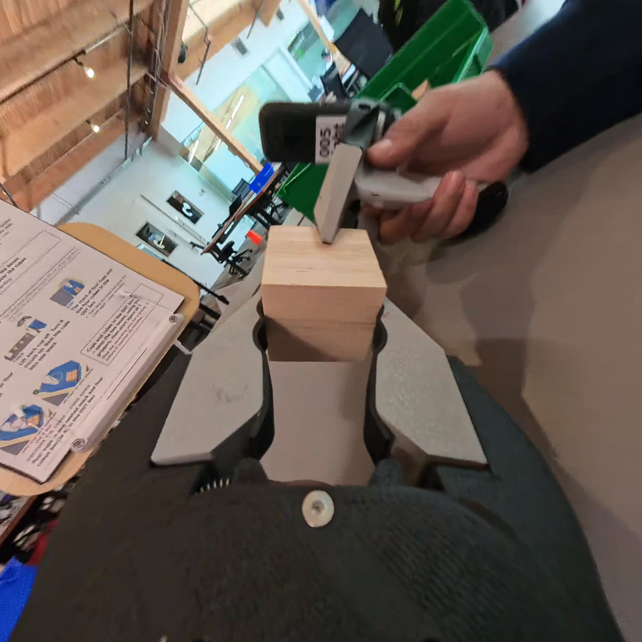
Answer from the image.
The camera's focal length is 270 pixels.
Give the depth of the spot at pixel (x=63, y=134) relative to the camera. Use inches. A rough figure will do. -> 159 inches
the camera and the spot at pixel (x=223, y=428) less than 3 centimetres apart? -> No
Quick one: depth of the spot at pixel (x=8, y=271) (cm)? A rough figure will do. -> 38 centimetres
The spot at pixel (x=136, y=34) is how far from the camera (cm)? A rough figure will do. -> 426 centimetres
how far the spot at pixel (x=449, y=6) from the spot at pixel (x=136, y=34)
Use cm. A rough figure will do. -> 646 centimetres
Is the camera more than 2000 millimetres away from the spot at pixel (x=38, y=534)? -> Yes
